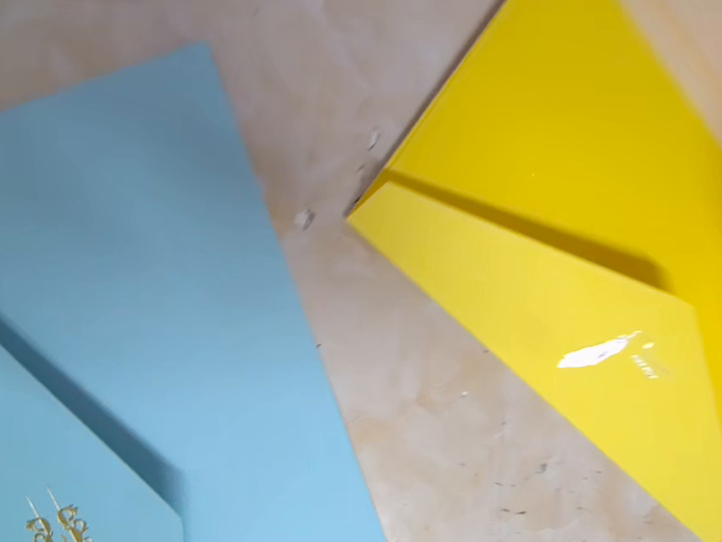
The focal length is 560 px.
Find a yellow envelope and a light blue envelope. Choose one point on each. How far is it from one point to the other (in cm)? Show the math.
Yellow envelope: at (558, 204), depth ≈ 19.2 cm
Light blue envelope: at (83, 207), depth ≈ 15.1 cm
Gap across the image ≈ 14.3 cm
Depth gap = 19.2 - 15.1 = 4.1 cm
Distance = √(gap across the image² + depth gap²) = √(14.3² + 4.1²) = 14.9 cm
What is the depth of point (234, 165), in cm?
16.0
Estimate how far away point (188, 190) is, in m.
0.157
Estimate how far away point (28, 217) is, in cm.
14.7
